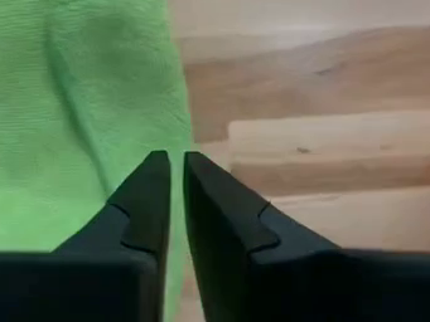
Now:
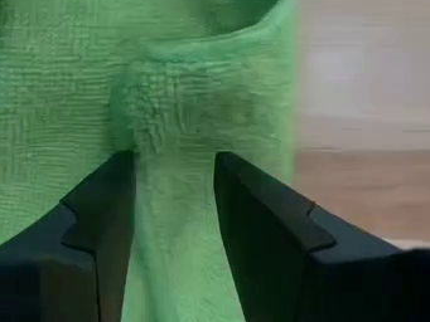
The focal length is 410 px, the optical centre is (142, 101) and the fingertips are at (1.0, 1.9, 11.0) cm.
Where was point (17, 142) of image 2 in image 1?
out of view
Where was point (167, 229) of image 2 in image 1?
[102, 124]
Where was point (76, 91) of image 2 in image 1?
[23, 34]
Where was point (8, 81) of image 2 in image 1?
out of view
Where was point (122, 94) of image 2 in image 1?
[51, 30]
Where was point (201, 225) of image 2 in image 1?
[126, 120]
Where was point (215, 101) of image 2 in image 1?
[109, 29]
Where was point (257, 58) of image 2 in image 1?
out of view
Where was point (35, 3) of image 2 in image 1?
out of view
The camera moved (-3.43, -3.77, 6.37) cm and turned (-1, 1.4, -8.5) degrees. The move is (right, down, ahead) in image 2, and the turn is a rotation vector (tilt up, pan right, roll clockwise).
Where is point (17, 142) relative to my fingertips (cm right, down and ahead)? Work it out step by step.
Match in image 1: out of view, so can't triangulate
Estimated depth ≈ 12.1 cm
Right of the camera = (x − centre x) × depth ÷ focal length = (17 − 142) × 12.1 ÷ 410 = -3.7 cm
Down from the camera = (y − centre y) × depth ÷ focal length = (142 − 101) × 12.1 ÷ 410 = 1.2 cm
Offset = (right, down, depth) − fingertips = (-3.7, 1.2, 12.1) − (1.0, 1.9, 11.0) = (-4.7, -0.7, 1.1) cm
Would closing now pinch that exact spot? maybe
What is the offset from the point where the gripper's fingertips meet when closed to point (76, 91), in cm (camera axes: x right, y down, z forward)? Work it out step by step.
Match in image 1: (23, 34)
Lens distortion: small
Without the rotation = (23, 34) rotated by (1, -1.4, 8.5) degrees = (24, 8)
Shift in y = 8 − 91 = -83 px
Pixels from centre = 8 − 101 = -93 px
Depth = (focal length × move down − pixels from centre × move ahead) ÷ shift = (410 × (-3.77) − (-93) × 6.37) ÷ (-83) = (-1545.7 − (-592.41)) ÷ (-83) = -953.29 ÷ (-83) = 11.5 cm
Right of the camera = (x − centre x) × depth ÷ focal length = (76 − 142) × 11.5 ÷ 410 = -1.9 cm
Down from the camera = (y − centre y) × depth ÷ focal length = (91 − 101) × 11.5 ÷ 410 = -0.3 cm
Offset = (right, down, depth) − fingertips = (-1.9, -0.3, 11.5) − (1.0, 1.9, 11.0) = (-2.9, -2.2, 0.5) cm
Would closing now pinch that exact spot? no
